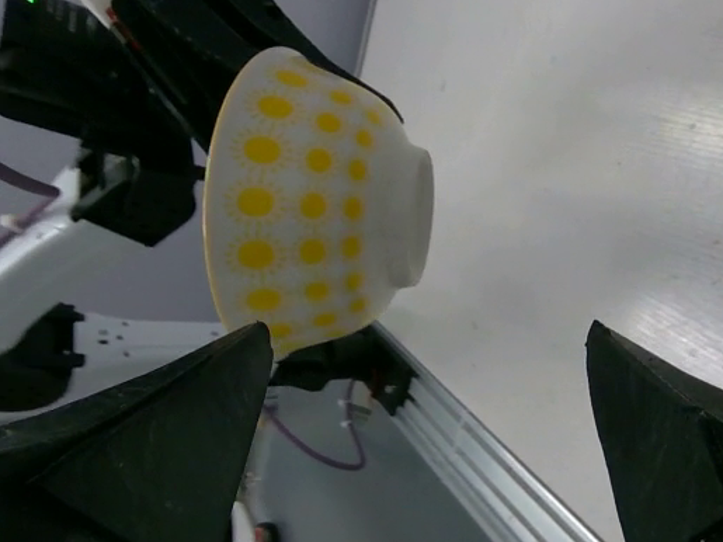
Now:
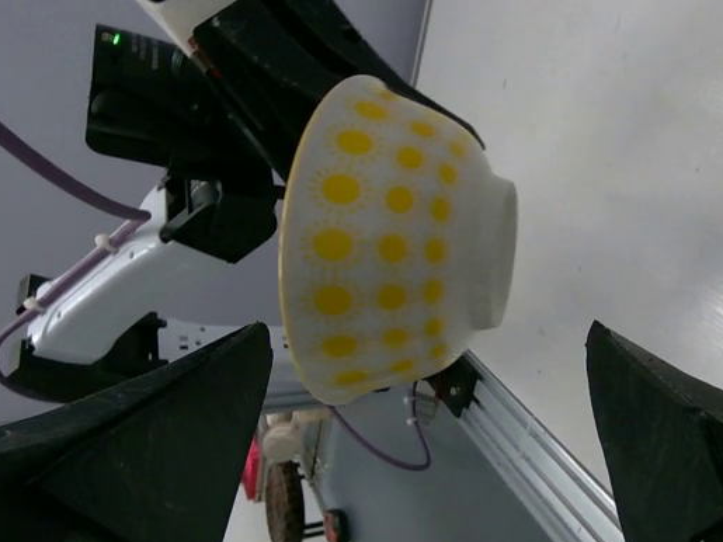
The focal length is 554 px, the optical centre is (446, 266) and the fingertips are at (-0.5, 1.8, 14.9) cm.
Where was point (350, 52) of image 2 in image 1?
[272, 28]
